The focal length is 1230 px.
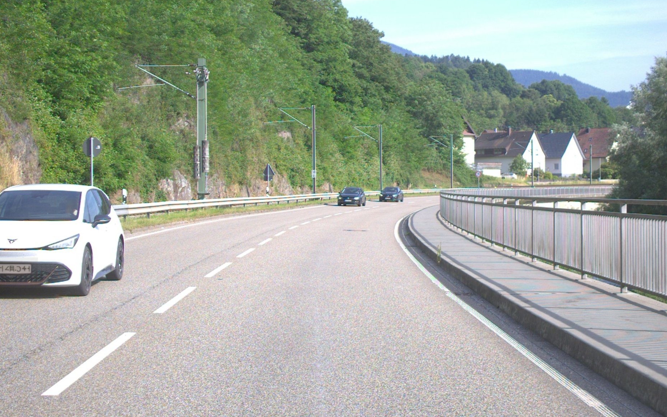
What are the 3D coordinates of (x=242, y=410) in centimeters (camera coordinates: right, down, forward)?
(-63, 139, 849)

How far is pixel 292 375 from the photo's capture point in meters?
10.1

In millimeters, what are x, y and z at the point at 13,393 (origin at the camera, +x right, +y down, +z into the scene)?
(-2331, 1335, 8932)

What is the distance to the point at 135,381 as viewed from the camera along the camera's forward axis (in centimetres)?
951

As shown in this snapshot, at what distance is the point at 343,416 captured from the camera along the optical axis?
27.2 ft

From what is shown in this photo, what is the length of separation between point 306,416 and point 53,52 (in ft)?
198

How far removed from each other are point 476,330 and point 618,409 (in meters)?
4.85

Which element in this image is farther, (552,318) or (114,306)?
(114,306)

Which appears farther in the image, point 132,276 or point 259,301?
point 132,276

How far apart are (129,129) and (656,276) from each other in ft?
200

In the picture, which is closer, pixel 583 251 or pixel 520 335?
pixel 520 335

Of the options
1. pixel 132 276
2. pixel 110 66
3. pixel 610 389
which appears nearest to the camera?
pixel 610 389

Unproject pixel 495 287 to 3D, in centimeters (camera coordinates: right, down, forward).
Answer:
(229, 111, 1739)

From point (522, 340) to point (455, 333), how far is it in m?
0.74

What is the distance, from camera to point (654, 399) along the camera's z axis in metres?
8.73

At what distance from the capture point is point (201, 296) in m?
16.9

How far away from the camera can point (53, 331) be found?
12.7 metres

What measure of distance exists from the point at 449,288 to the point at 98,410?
11468 millimetres

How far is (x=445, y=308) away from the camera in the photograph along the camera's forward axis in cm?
1596

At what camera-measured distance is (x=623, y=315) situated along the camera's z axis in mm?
13188

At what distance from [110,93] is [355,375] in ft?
204

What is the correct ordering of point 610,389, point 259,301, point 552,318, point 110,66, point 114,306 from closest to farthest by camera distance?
point 610,389, point 552,318, point 114,306, point 259,301, point 110,66

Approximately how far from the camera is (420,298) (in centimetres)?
1744
